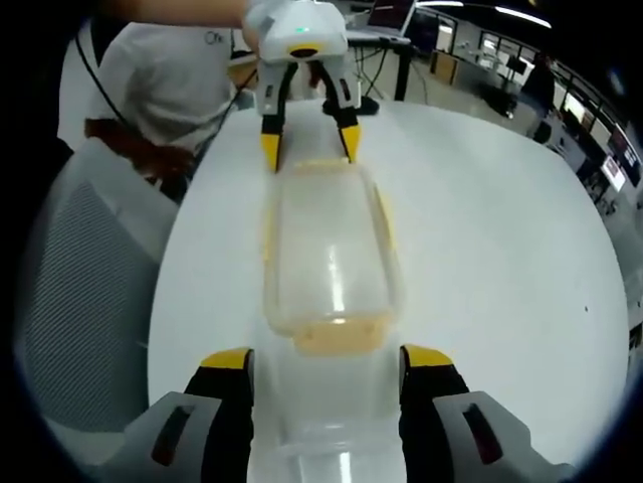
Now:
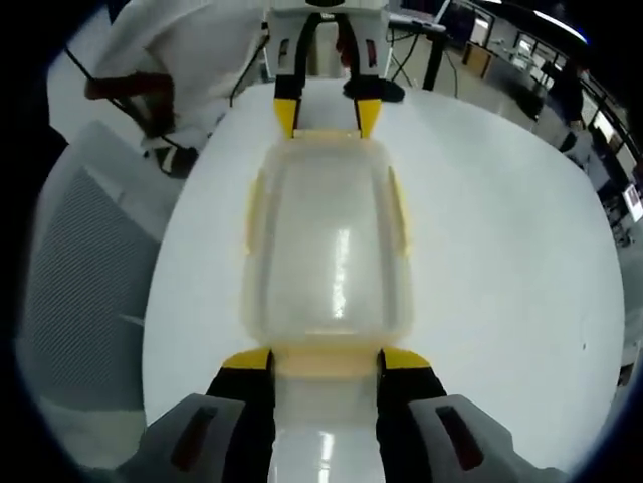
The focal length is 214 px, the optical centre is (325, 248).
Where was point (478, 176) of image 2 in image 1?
[456, 173]
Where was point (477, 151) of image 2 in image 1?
[452, 151]
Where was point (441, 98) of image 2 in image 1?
[414, 107]
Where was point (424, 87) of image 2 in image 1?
[396, 98]
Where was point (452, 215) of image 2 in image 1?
[436, 209]
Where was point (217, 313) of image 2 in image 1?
[224, 321]
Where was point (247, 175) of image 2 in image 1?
[242, 191]
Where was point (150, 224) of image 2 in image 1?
[148, 242]
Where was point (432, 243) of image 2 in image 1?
[421, 234]
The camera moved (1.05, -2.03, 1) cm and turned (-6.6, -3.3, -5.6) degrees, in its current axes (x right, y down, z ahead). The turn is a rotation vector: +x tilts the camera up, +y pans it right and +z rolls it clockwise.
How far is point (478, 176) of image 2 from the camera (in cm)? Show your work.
In image 1: (456, 173)
Lens distortion: too large to triangulate
Depth ≈ 20.8 cm
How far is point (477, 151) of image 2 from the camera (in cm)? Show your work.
In image 1: (452, 151)
Lens distortion: too large to triangulate
Depth ≈ 22.8 cm
